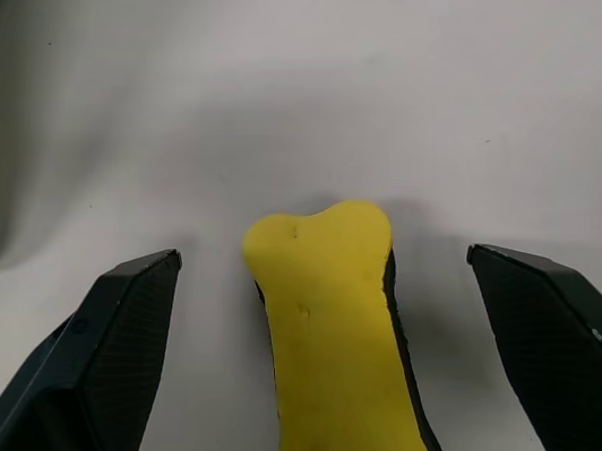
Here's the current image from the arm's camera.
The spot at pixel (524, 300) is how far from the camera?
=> It's 0.084 meters away.
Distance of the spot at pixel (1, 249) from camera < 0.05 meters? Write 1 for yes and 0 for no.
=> 0
